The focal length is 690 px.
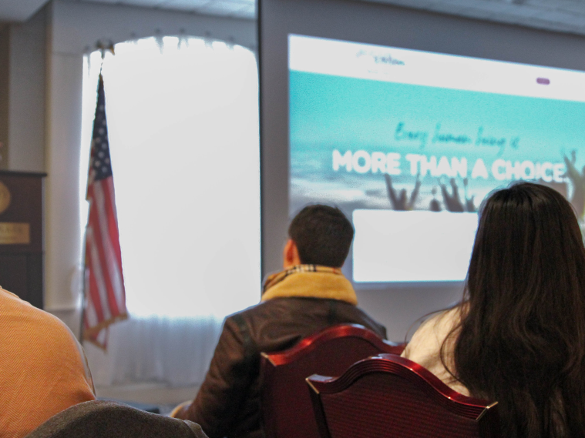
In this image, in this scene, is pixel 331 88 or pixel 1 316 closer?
pixel 1 316

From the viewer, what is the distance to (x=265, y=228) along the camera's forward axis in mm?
4250

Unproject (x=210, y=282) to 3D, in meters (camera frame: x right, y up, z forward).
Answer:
(-0.64, -0.50, 5.39)

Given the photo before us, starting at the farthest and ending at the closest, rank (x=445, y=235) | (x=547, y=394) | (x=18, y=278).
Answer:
(x=445, y=235)
(x=18, y=278)
(x=547, y=394)

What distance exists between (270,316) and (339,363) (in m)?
0.29

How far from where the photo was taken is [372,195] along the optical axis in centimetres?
452

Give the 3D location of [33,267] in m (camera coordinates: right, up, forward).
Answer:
(-1.53, -0.29, 4.09)

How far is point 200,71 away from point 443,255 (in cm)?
235

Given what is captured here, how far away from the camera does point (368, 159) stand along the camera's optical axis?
14.9 ft

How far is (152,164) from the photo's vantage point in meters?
5.20

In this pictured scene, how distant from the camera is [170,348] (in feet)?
17.3

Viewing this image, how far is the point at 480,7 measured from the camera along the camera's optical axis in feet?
16.0

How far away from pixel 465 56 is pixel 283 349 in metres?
3.53

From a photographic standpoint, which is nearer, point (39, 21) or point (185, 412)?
point (185, 412)

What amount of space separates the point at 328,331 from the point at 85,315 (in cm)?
338

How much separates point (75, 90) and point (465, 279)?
14.2 feet

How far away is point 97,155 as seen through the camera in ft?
15.8

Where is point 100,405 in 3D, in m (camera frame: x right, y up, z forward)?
(-0.23, -0.23, 0.84)

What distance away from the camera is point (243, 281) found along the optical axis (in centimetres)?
550

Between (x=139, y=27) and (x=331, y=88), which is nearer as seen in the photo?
(x=331, y=88)

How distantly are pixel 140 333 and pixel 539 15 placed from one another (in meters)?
3.79

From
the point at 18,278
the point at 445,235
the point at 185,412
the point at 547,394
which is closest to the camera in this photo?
the point at 547,394

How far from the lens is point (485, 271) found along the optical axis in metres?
1.27
